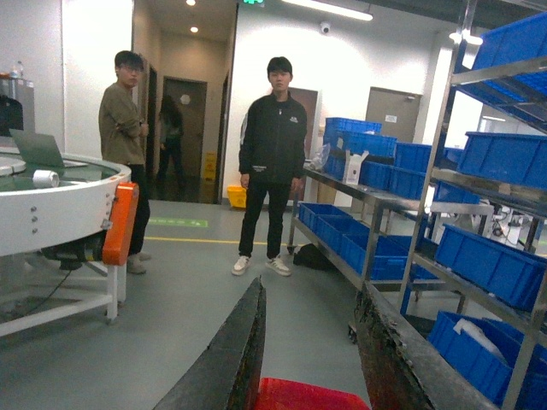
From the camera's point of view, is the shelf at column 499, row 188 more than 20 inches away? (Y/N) Y
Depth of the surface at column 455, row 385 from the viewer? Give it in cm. Somewhere near 6.3 centimetres.
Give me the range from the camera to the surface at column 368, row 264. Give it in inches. Roughly 77.9 inches.
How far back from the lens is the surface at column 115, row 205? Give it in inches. That's 69.8 inches.
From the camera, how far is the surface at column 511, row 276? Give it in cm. The depth is 122.1 centimetres.
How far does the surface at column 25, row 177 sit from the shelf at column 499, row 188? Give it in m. It comes to 2.187 metres.
